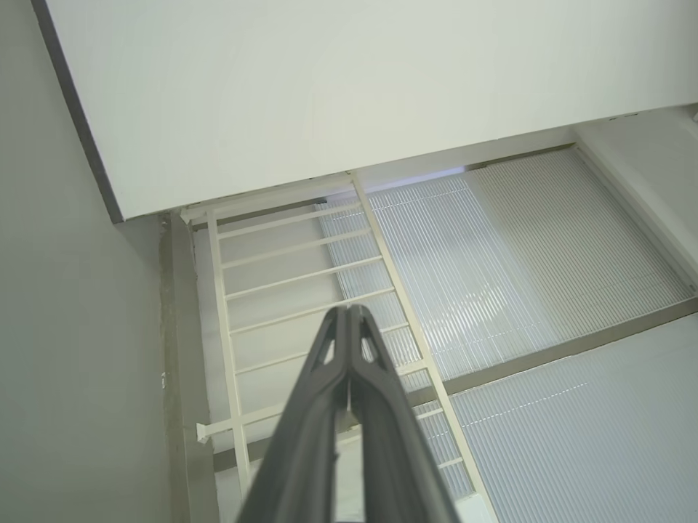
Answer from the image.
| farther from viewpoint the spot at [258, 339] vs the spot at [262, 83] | The spot at [258, 339] |
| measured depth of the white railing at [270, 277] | 1.35 metres |
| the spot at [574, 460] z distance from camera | 1.09 metres |
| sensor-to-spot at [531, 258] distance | 1.41 metres |
